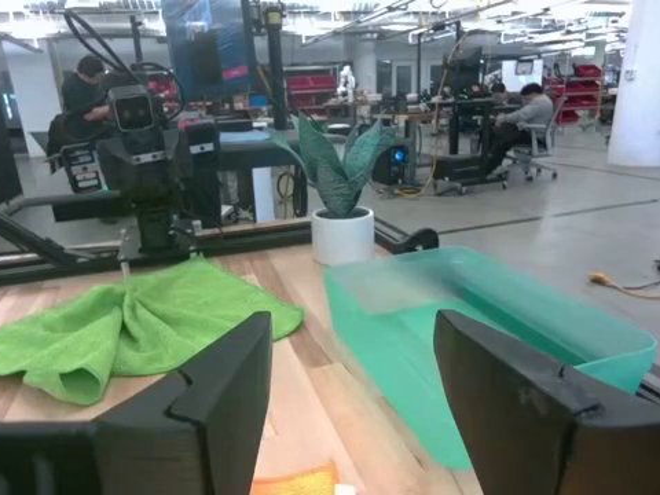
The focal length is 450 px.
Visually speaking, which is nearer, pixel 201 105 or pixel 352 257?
pixel 352 257

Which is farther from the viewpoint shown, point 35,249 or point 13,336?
point 35,249

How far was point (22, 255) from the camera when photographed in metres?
0.72

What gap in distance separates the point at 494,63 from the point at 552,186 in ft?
4.96

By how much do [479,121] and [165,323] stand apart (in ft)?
16.15

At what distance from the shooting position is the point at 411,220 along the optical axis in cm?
406.5

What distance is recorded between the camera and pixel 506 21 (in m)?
4.96

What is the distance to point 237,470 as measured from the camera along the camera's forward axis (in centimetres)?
7.3

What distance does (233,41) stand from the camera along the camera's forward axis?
981 mm

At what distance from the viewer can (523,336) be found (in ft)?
1.50

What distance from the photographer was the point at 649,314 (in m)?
2.36

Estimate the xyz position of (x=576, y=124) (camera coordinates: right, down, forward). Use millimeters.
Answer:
(3333, -1664, 6171)

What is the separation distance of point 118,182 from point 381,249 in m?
0.42

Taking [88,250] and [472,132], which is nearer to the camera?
[88,250]

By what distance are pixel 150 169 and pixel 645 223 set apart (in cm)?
420.9

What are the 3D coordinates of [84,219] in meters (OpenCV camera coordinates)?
(-0.563, -0.064, 0.995)

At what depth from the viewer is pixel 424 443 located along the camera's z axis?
1.079 ft

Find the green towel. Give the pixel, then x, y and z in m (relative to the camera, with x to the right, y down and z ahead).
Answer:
(117, 330), at (-0.230, 0.090, 0.471)
